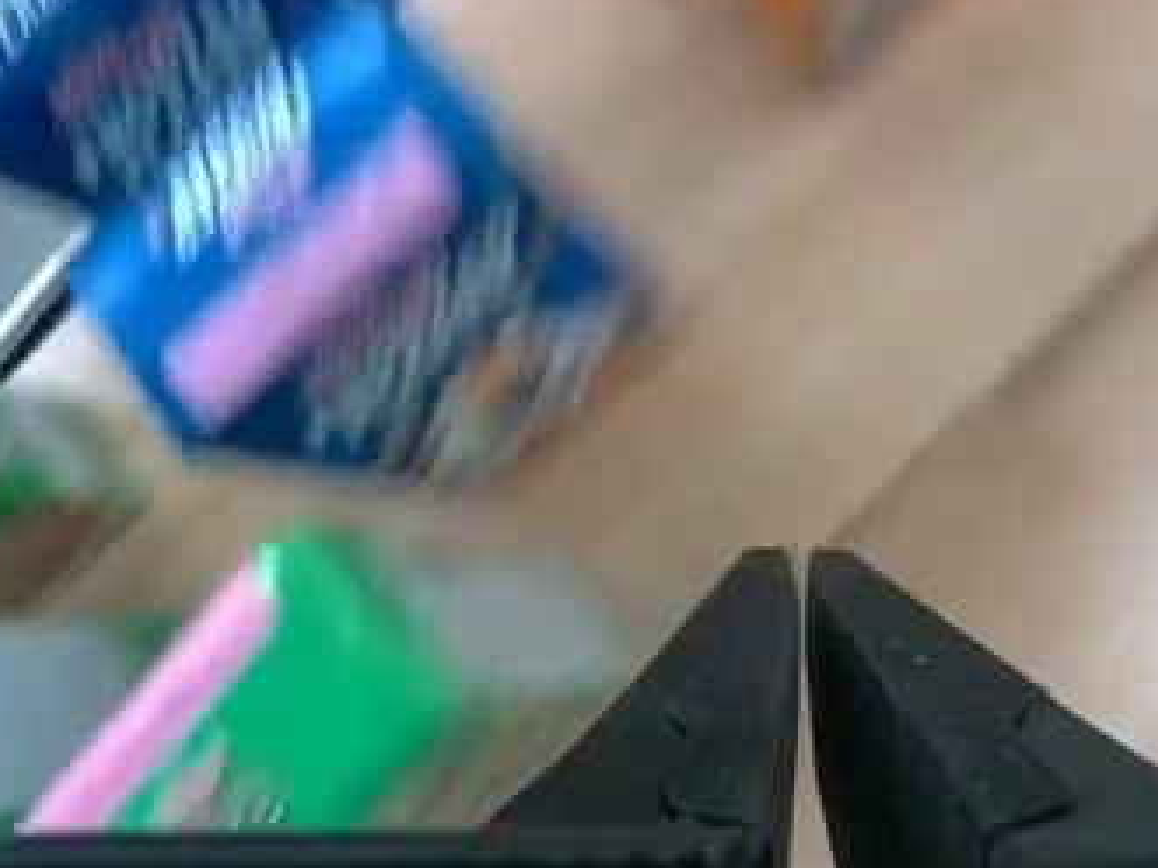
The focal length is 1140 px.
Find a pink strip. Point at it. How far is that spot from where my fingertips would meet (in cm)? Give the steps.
Where the fingertips would meet: at (800, 597), depth ≈ 11.0 cm
Pink strip: at (393, 208), depth ≈ 17.2 cm
Forward = object depth − fingertip depth = 17.2 − 11.0 = 6.2 cm
Right of the fingertips ≈ -5.6 cm
Down from the fingertips ≈ -4.8 cm
Straight-line distance = √(forward² + right² + down²) = √(6.2² + (-5.6)² + (-4.8)²) = 9.6 cm
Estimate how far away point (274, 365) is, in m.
0.175
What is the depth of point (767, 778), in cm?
6.3
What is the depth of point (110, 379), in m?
0.321
